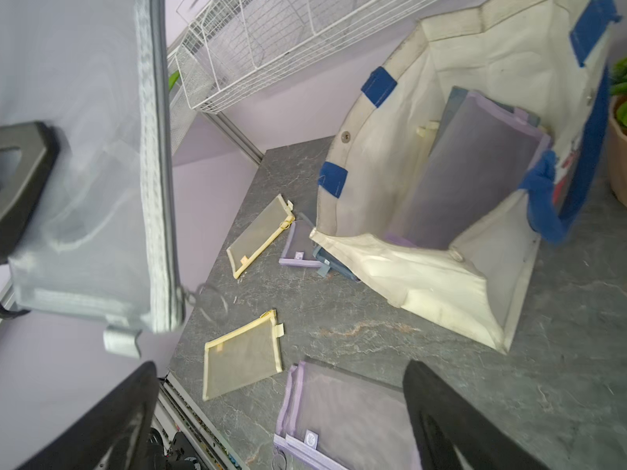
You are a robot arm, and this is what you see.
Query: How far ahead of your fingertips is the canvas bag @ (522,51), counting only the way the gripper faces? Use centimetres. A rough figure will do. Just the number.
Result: 27
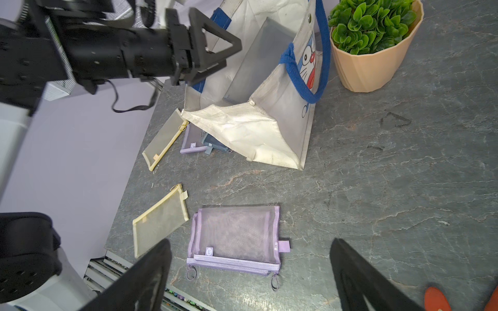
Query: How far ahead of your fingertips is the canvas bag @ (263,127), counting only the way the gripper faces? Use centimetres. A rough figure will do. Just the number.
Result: 22
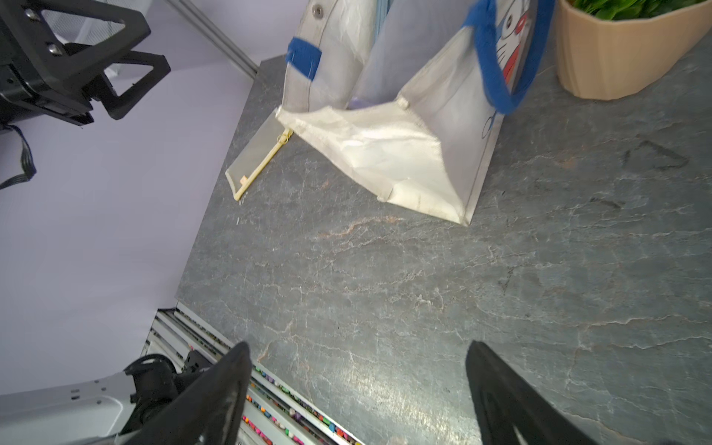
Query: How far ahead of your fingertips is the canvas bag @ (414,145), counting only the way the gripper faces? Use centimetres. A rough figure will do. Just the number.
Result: 17
